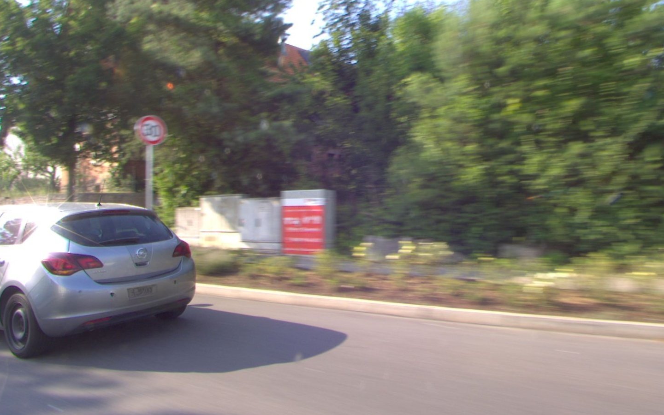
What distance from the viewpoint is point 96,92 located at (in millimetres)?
10313

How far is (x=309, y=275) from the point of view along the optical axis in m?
7.82

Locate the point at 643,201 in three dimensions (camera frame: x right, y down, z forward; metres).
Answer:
(5.69, -0.10, 7.87)

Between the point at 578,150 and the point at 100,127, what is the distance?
1040cm

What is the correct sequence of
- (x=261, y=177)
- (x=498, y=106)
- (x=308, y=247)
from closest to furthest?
(x=498, y=106) < (x=308, y=247) < (x=261, y=177)

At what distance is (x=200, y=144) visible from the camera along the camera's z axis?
14626mm

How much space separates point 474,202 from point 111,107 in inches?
323

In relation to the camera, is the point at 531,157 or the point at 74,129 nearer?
the point at 531,157

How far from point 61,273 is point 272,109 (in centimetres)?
1026

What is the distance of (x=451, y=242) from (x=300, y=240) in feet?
12.2

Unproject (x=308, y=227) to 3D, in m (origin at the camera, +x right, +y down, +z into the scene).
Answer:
(-0.54, 0.45, 10.99)

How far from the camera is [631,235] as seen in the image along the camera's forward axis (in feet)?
25.7

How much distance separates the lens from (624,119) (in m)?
7.67

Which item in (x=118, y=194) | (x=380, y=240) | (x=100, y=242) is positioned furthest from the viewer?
(x=118, y=194)

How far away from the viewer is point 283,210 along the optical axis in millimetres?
11458

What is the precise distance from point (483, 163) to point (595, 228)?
96.1 inches

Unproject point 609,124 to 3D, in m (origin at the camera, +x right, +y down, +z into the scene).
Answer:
(5.03, -1.44, 7.81)

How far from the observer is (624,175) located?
7.64 m

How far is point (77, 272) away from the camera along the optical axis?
435 centimetres

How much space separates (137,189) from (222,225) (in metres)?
12.4

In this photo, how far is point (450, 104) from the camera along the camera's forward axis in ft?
31.1

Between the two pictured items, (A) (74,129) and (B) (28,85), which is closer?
(B) (28,85)

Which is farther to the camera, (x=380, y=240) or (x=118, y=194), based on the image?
(x=118, y=194)
